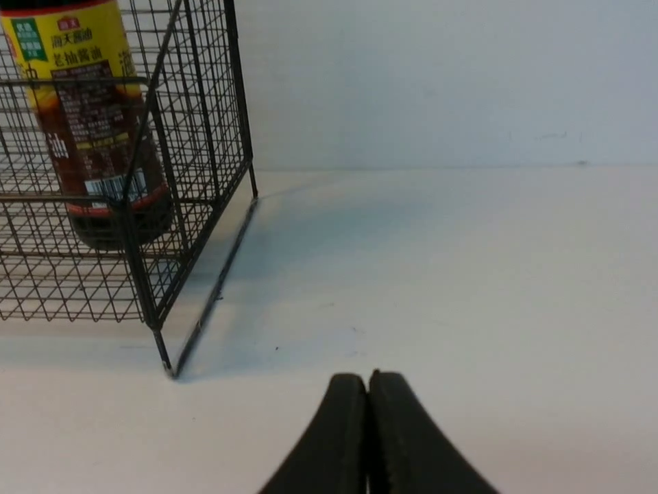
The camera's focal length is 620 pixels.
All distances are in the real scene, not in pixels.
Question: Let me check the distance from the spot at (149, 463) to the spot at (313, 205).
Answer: about 10.7 in

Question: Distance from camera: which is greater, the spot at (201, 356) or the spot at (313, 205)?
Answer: the spot at (313, 205)

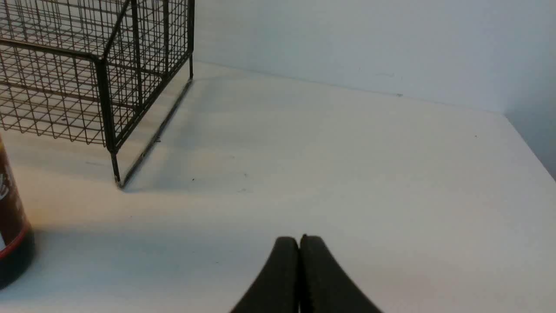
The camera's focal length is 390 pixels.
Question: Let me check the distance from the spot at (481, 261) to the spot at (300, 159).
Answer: about 7.3 in

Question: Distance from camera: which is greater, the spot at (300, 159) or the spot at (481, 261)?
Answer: the spot at (300, 159)

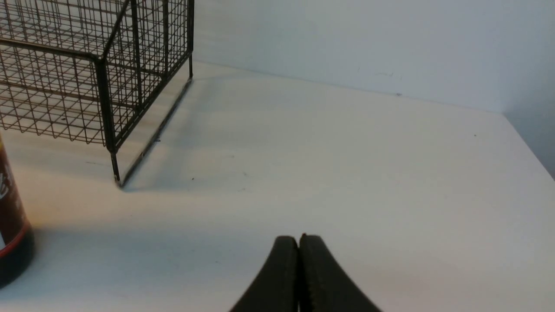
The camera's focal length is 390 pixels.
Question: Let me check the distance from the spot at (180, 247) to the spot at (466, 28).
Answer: about 17.5 in

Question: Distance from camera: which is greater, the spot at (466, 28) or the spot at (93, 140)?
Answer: the spot at (466, 28)

